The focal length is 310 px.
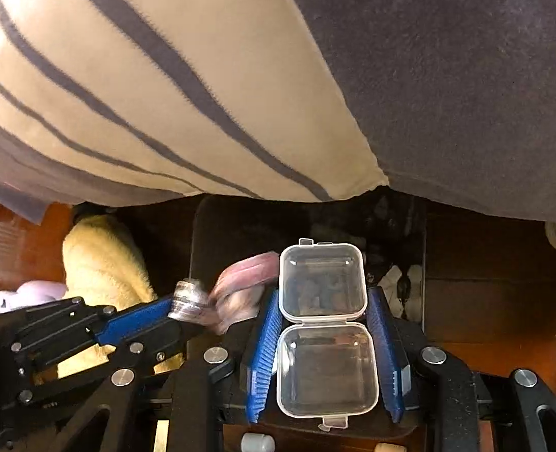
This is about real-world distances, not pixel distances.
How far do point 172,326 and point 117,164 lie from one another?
10.6 centimetres

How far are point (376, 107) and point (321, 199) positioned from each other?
132mm

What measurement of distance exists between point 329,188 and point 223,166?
0.07 m

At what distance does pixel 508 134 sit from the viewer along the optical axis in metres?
0.07

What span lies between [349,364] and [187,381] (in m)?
0.06

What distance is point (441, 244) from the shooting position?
39.2 centimetres

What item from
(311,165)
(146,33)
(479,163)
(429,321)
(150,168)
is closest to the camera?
(146,33)

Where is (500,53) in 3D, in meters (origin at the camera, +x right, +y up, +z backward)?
(0.047, 0.038, -0.048)

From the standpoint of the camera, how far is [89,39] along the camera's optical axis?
0.241 ft

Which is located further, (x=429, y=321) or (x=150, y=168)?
(x=429, y=321)

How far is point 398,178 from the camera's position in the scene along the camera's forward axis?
0.15 metres

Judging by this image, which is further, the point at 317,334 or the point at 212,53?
the point at 317,334

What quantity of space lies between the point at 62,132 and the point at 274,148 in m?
0.12

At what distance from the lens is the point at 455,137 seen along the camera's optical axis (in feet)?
0.29

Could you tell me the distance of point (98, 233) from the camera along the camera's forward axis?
50.0cm

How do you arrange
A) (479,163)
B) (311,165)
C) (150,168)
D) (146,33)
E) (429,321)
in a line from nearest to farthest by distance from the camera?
(146,33)
(479,163)
(311,165)
(150,168)
(429,321)

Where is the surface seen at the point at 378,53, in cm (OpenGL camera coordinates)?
(2.3, 4.1, -6.3)

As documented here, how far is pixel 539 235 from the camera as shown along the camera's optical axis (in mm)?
337

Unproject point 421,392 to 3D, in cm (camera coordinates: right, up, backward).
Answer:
(3.3, -4.1, -6.3)

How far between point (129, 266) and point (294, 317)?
429 millimetres

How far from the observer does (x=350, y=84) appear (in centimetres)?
7.9

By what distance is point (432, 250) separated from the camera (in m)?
0.39

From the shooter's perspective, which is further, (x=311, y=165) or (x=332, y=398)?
(x=311, y=165)
